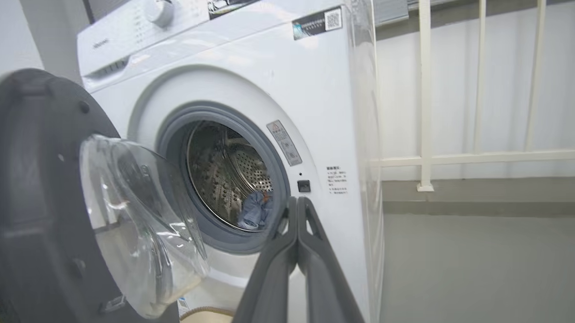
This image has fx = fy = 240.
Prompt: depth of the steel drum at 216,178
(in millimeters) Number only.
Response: 745

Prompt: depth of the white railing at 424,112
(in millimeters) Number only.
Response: 961

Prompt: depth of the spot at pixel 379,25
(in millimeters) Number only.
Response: 981

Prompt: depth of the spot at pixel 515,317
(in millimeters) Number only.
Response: 518

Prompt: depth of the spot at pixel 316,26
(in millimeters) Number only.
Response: 314

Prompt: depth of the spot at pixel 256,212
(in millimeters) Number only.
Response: 642

